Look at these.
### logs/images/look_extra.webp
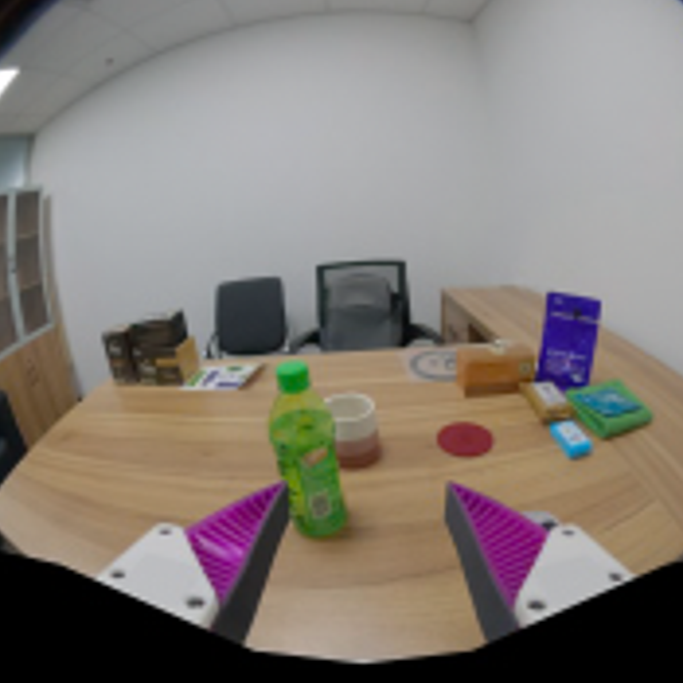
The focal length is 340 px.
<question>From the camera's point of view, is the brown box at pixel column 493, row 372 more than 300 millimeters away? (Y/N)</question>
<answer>Y</answer>
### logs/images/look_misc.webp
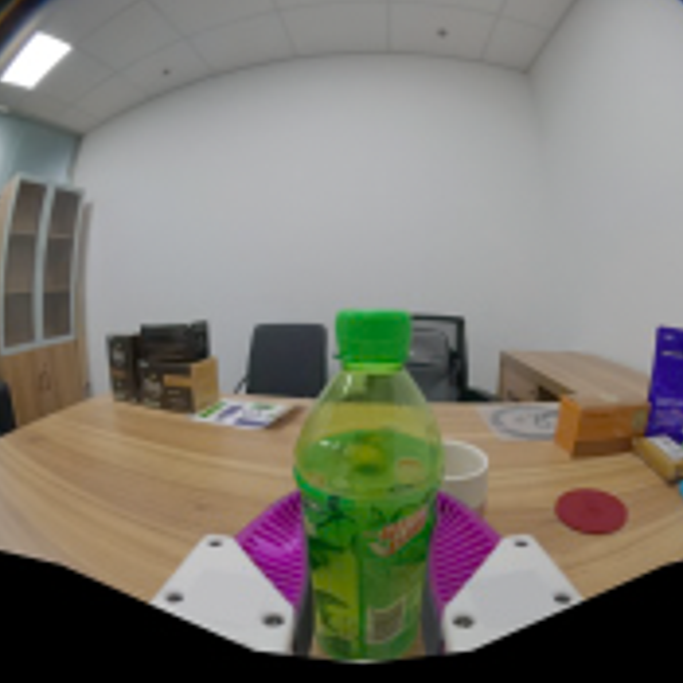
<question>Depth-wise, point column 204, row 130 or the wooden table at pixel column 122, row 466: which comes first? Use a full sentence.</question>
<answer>Point column 204, row 130 and the wooden table at pixel column 122, row 466 differ in depth, and the closer of them is the wooden table at pixel column 122, row 466.</answer>
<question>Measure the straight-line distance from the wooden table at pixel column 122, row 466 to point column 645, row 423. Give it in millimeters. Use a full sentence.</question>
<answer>The estimated distance from point column 645, row 423 to the wooden table at pixel column 122, row 466 is 744 millimeters.</answer>
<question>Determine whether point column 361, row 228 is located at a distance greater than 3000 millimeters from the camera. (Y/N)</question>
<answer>N</answer>
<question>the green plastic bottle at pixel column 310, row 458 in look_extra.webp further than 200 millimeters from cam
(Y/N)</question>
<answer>Y</answer>
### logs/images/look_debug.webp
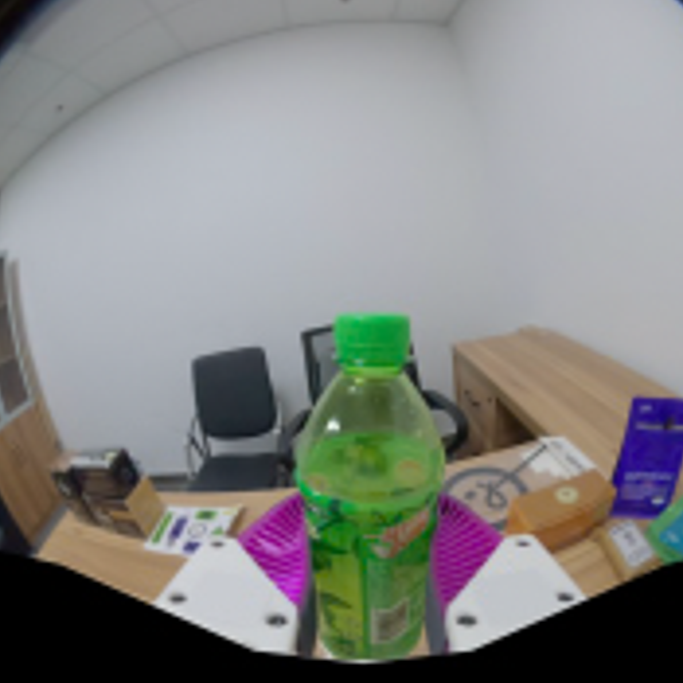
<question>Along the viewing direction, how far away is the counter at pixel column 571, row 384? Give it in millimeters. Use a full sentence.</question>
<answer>The depth of the counter at pixel column 571, row 384 is 768 millimeters.</answer>
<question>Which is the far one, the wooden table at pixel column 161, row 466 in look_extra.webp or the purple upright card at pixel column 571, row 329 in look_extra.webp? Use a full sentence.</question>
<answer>Comparing the wooden table at pixel column 161, row 466 in look_extra.webp with the purple upright card at pixel column 571, row 329 in look_extra.webp, the object at greater depth is the purple upright card.</answer>
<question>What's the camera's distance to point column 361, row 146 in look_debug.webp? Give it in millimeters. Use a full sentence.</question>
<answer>The camera sees point column 361, row 146 in look_debug.webp at a depth of 1441 millimeters.</answer>
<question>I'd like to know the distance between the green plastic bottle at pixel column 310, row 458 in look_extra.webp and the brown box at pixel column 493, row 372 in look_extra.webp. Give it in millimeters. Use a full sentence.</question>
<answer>Measured in 3D, the distance from the green plastic bottle at pixel column 310, row 458 in look_extra.webp to the brown box at pixel column 493, row 372 in look_extra.webp is 419 millimeters.</answer>
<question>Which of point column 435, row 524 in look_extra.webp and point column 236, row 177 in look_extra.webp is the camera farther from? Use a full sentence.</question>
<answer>Given point column 435, row 524 in look_extra.webp and point column 236, row 177 in look_extra.webp, the farther one from the lens is point column 236, row 177 in look_extra.webp.</answer>
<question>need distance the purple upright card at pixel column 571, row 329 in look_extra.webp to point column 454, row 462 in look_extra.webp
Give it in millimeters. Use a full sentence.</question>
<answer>Measured in 3D, the distance from the purple upright card at pixel column 571, row 329 in look_extra.webp to point column 454, row 462 in look_extra.webp is 362 millimeters.</answer>
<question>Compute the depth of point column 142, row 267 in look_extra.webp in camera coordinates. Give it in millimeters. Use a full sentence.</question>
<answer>The photo places point column 142, row 267 in look_extra.webp at a depth of 1864 millimeters.</answer>
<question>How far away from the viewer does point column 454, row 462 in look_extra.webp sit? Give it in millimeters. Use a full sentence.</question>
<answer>From where the picture was taken, point column 454, row 462 in look_extra.webp is about 434 millimeters away.</answer>
